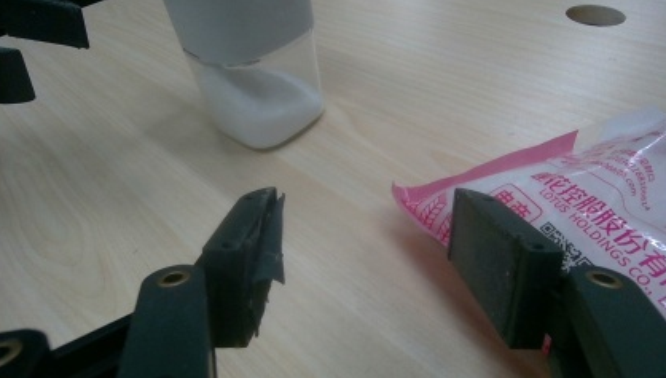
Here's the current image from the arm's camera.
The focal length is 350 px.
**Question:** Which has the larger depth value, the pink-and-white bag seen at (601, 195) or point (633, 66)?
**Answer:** point (633, 66)

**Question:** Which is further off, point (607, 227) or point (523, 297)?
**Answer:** point (607, 227)

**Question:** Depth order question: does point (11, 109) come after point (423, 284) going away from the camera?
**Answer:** yes

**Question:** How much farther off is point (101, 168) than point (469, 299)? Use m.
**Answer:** 0.088 meters

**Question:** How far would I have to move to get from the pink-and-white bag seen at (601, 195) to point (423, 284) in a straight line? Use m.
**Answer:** 0.082 meters

